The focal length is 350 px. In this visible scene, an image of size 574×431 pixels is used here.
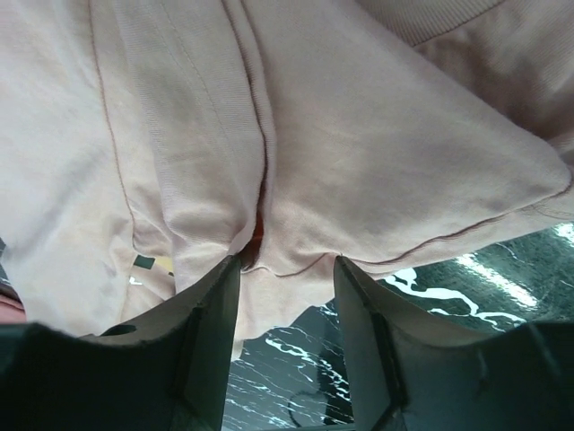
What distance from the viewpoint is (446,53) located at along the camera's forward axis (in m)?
0.106

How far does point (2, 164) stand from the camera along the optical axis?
0.723 feet

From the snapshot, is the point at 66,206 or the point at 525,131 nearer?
the point at 525,131

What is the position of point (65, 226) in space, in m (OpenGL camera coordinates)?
(-0.163, -0.005, -0.251)

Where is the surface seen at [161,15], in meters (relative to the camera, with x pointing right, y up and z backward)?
(-0.043, 0.068, -0.115)

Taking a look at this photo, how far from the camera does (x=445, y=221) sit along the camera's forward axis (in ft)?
0.421

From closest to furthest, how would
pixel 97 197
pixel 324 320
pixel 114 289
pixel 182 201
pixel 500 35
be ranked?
1. pixel 500 35
2. pixel 182 201
3. pixel 97 197
4. pixel 324 320
5. pixel 114 289

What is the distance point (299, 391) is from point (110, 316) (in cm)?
23.0

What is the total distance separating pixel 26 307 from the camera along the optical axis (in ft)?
1.416

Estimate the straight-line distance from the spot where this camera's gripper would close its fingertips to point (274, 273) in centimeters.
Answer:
3.7

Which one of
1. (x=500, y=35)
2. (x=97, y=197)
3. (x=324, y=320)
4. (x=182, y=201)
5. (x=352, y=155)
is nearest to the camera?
(x=500, y=35)

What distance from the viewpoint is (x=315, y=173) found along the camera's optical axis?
14.7 centimetres

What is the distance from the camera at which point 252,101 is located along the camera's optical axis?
127 millimetres

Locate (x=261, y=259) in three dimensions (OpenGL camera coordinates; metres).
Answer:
(-0.015, -0.020, -0.177)

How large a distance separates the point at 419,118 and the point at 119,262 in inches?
9.14

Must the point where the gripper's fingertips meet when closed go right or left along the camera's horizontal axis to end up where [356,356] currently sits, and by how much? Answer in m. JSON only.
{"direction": "right", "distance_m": 0.022}

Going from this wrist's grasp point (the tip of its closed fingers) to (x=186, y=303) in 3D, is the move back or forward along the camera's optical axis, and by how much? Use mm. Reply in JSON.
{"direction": "back", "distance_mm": 54}

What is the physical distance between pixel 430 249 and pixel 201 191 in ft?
0.325

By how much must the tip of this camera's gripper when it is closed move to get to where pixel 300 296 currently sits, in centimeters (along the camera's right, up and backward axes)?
(0.7, -2.4, -4.8)

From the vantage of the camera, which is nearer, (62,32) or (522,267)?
(62,32)

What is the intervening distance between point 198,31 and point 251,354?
0.320m

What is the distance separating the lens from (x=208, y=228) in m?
0.164

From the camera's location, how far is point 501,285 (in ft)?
0.610

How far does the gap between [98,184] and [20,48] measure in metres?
0.075

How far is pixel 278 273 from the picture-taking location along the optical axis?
18.4cm

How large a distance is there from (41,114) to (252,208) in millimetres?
121

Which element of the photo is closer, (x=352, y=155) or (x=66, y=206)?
(x=352, y=155)
